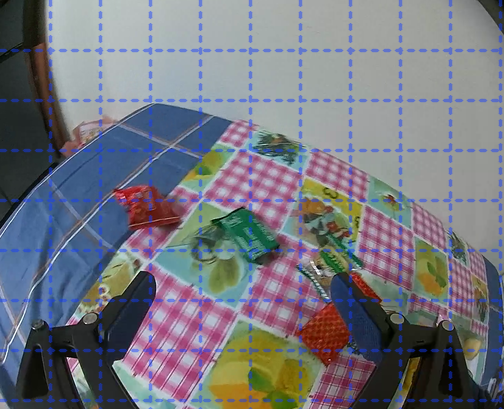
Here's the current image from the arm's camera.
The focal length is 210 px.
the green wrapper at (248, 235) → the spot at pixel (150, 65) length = 53 centimeters
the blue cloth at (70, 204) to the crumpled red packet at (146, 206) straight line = 18 centimeters
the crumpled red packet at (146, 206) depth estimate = 24 centimeters
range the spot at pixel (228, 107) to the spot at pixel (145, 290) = 45 centimeters
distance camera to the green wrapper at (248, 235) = 26 centimeters
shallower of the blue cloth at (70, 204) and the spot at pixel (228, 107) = the blue cloth at (70, 204)
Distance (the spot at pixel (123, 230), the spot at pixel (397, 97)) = 50 centimeters
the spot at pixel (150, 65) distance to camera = 44 centimeters
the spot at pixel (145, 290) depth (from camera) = 9 centimeters
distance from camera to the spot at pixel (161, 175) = 34 centimeters
